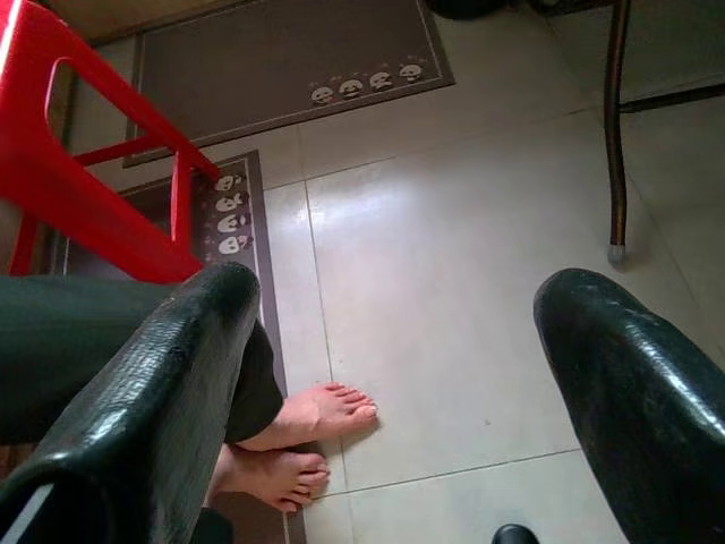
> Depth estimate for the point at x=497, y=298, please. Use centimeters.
Its depth is about 76.2 centimeters.
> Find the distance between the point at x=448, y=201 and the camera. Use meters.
Depth: 0.854 meters.
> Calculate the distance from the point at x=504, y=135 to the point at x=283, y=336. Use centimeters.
My estimate is 56.3 centimeters.
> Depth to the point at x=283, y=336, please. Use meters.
I'd say 0.797 meters.
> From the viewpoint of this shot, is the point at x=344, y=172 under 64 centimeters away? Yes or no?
No.
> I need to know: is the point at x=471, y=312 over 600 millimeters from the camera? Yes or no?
Yes.
